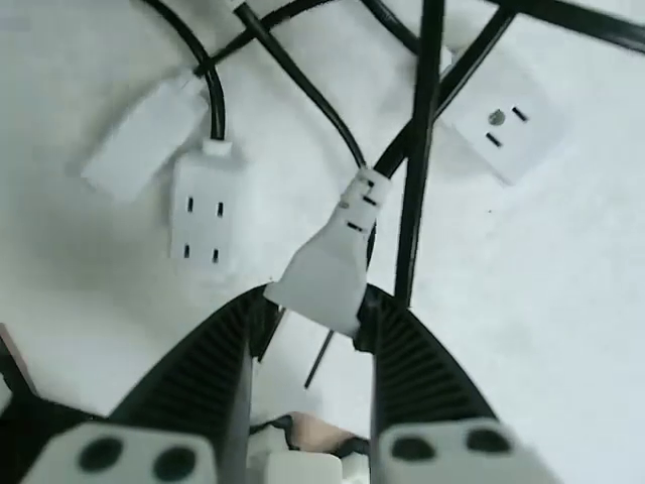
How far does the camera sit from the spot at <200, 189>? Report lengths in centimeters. 18.2 centimeters or so.
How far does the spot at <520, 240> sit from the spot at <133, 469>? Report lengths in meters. 0.184 meters or so.
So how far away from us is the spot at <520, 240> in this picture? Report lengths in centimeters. It's 20.6 centimeters away.
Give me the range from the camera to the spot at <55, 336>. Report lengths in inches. Roughly 9.5 inches from the viewpoint.
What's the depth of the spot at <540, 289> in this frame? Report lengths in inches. Roughly 8.6 inches from the viewpoint.
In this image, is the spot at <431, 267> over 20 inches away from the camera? No.
